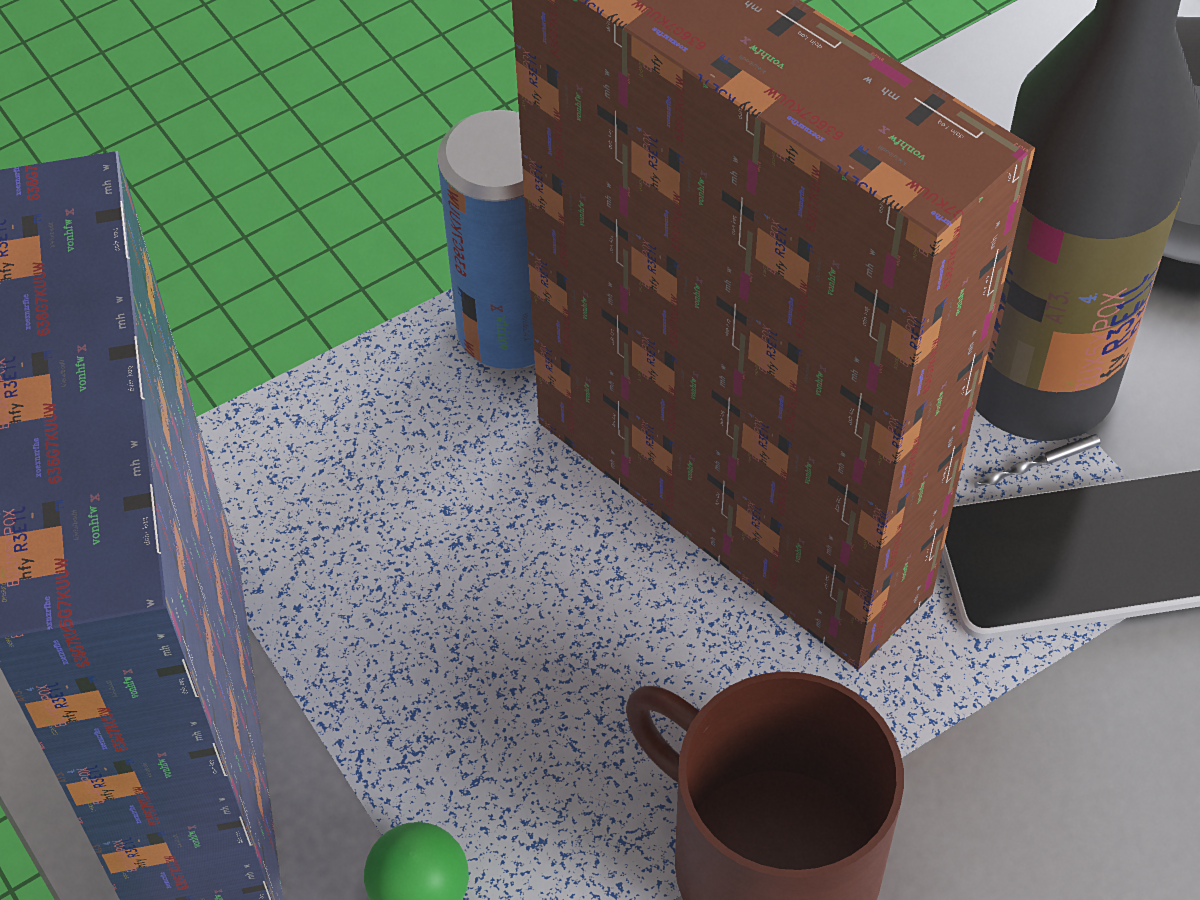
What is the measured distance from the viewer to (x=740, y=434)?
890mm

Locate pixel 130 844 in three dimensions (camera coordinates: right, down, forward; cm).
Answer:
(-17.0, 14.3, 77.9)

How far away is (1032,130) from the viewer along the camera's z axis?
87.8 cm

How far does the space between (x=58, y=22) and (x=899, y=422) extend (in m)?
1.451

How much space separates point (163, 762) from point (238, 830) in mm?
66

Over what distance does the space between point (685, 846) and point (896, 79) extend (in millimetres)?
312

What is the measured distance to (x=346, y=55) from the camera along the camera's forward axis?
2.015 metres

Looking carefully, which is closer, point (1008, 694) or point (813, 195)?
point (813, 195)

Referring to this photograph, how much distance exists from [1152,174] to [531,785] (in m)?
0.363

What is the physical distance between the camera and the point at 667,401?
0.919m

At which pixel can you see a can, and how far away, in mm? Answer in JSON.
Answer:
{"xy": [488, 238], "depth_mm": 962}

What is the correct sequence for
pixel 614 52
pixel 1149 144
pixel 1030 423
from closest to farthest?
pixel 614 52, pixel 1149 144, pixel 1030 423

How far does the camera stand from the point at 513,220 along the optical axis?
952mm

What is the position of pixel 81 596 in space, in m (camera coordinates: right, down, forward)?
(-0.158, 0.045, 0.655)

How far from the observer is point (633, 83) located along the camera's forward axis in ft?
2.549

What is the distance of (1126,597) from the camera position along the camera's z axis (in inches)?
37.95

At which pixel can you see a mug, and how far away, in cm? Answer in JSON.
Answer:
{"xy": [777, 788], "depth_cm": 91.9}

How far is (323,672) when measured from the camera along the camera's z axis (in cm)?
95.7

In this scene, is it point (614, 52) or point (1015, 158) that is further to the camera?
point (614, 52)
